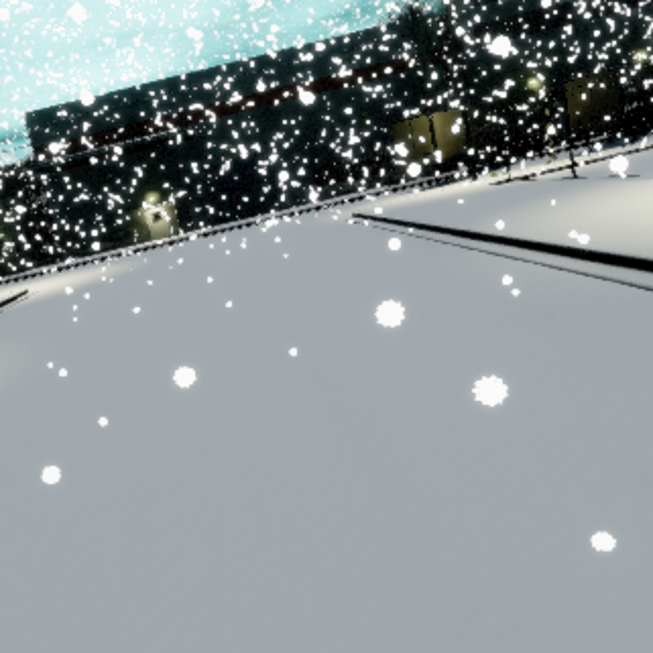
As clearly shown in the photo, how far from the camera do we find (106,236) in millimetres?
46592

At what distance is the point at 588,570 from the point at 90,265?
1539 inches

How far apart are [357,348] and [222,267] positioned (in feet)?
45.7

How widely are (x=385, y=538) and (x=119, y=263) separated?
110ft

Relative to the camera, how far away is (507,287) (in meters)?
10.9

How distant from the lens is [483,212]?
19188 millimetres

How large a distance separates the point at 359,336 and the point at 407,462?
427 cm

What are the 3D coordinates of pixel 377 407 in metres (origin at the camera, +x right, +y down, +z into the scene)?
(0.47, 0.82, 6.81)

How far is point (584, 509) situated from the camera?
4458 millimetres

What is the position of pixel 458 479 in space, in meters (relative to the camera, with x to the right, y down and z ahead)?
(0.94, 1.14, 5.10)

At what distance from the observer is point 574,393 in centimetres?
630

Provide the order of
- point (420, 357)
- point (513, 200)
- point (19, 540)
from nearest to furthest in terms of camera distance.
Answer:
point (19, 540), point (420, 357), point (513, 200)

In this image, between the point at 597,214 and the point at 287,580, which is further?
the point at 597,214

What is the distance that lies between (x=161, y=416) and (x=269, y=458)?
236 centimetres

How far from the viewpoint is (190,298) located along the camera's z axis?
1690 cm

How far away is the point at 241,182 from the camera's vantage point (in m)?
47.7

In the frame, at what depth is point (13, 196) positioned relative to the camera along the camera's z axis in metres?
44.5

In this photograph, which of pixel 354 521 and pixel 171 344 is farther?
pixel 171 344

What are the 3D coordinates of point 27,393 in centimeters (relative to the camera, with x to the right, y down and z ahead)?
(-503, 112, 1028)

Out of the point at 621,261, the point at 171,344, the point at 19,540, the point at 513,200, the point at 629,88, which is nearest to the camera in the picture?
the point at 19,540

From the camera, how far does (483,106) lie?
132 feet

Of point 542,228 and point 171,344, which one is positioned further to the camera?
point 542,228

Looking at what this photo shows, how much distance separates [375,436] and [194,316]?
878 centimetres
